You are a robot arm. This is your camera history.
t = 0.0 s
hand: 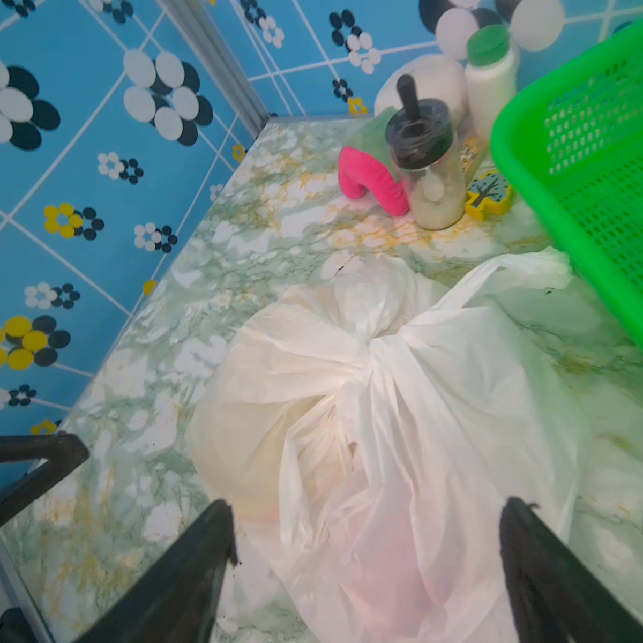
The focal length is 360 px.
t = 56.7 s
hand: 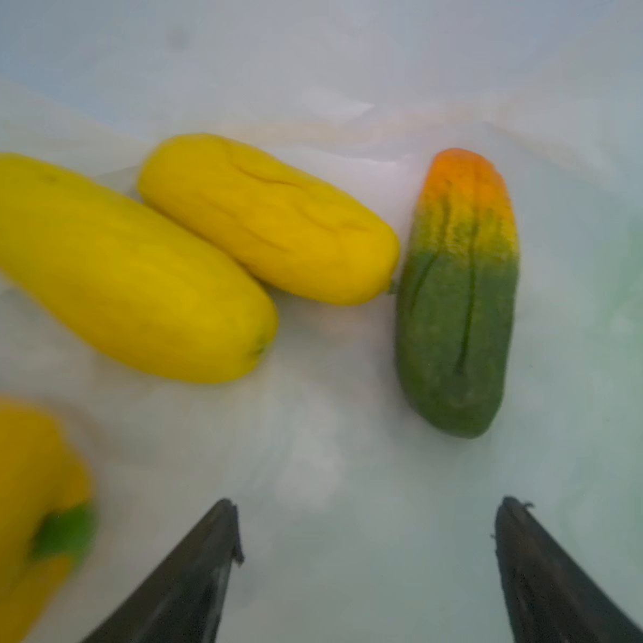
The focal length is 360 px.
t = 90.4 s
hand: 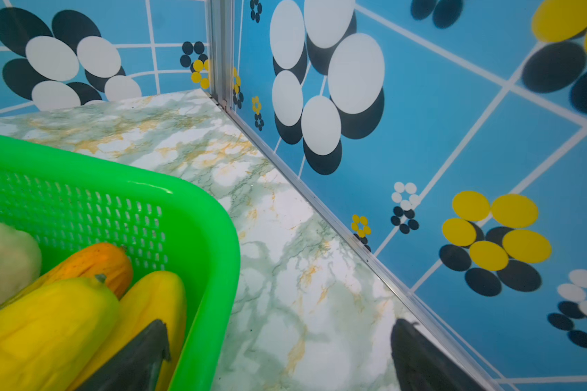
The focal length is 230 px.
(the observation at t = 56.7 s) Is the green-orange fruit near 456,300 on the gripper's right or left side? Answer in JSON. {"estimate": "right"}
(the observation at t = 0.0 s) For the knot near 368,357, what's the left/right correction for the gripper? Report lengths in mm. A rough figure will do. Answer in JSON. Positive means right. {"right_mm": 9}
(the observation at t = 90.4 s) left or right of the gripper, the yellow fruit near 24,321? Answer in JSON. {"estimate": "left"}
